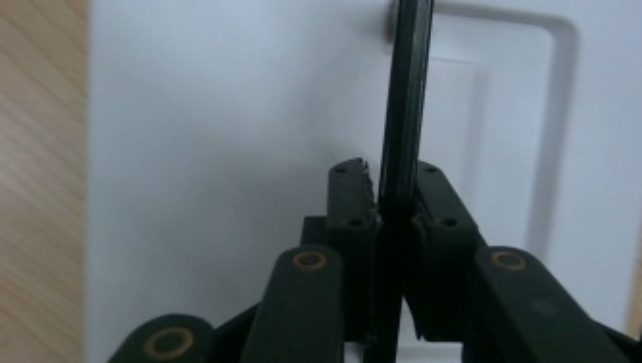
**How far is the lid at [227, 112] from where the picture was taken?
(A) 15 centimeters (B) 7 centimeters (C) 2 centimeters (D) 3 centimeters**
(A) 15 centimeters

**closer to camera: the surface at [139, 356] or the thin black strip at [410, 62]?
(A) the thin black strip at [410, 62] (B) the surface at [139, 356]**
(B) the surface at [139, 356]

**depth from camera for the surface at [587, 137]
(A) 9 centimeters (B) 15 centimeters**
(B) 15 centimeters

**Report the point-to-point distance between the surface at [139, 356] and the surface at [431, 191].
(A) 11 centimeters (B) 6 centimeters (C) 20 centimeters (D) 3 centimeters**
(B) 6 centimeters

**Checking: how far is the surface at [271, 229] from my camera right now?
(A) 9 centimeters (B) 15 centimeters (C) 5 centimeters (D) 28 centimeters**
(B) 15 centimeters

